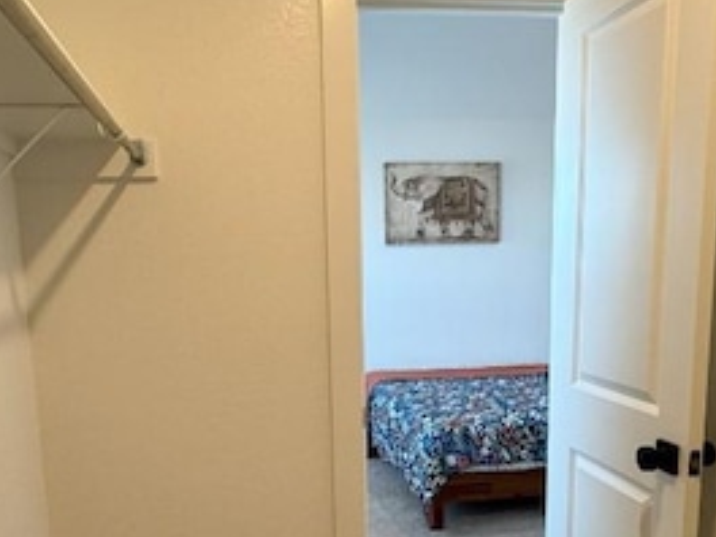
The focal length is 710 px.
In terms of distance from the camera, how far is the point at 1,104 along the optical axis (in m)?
1.47

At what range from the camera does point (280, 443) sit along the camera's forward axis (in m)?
1.90

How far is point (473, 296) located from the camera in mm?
5159

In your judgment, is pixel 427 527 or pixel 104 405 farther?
pixel 427 527

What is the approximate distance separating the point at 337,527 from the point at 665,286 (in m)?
1.05

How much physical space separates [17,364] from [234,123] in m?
0.80

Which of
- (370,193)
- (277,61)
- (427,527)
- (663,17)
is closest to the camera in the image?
(663,17)

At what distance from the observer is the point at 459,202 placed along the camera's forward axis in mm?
5172

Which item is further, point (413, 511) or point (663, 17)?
point (413, 511)

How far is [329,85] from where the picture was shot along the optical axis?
189cm

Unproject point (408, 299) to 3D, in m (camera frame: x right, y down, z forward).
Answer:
(0.34, 0.25, 5.06)

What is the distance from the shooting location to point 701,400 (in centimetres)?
145

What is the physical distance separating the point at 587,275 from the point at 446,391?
7.56 ft

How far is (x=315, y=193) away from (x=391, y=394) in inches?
94.4

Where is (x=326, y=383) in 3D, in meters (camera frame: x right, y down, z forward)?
(-0.09, 0.32, 1.90)

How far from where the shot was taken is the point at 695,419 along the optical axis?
1.44 m

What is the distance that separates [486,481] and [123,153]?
237 centimetres

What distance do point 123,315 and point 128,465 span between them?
0.40 m

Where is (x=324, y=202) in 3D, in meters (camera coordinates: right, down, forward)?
(-0.09, -0.16, 1.89)

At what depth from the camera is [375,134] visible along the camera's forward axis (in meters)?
5.05

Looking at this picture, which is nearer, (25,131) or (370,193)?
(25,131)

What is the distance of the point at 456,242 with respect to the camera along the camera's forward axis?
5159 millimetres

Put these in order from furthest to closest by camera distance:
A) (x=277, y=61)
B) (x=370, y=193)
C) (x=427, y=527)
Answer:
(x=370, y=193)
(x=427, y=527)
(x=277, y=61)
